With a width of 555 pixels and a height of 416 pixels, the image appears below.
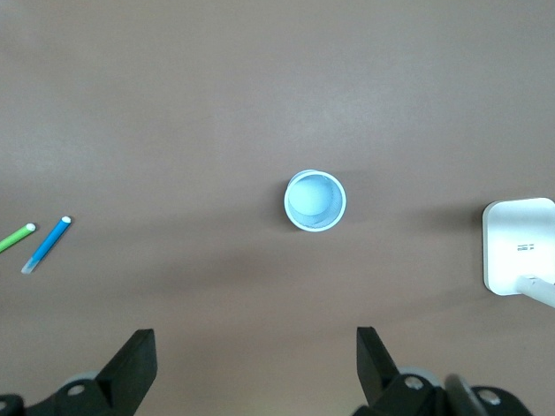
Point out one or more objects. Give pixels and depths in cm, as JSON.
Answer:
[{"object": "pale blue cup", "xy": [314, 200], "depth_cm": 59.1}, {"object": "blue marker", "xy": [46, 243], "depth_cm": 60.4}, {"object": "white stand", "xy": [520, 246], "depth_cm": 58.1}]

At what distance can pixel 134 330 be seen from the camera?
63.8 cm

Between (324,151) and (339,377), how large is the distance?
16.68 inches

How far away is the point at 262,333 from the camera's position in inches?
24.94

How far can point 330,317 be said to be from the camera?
0.626m

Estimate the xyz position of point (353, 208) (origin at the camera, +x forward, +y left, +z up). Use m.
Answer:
(0.598, -0.132, -0.002)

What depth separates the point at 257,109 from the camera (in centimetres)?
57.8

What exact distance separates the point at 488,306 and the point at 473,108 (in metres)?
0.357

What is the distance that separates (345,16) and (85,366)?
78.7 centimetres

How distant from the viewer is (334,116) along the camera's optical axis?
0.577 m

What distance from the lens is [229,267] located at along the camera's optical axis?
61.7cm

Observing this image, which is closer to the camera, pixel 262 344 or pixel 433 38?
pixel 433 38

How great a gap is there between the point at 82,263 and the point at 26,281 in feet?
0.372

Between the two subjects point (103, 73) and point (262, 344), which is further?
point (262, 344)

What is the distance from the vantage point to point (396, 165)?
1.923 ft

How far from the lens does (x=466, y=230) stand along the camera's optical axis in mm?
599

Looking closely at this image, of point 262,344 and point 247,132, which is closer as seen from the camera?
point 247,132

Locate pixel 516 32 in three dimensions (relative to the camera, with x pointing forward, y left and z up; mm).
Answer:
(552, -390, 287)
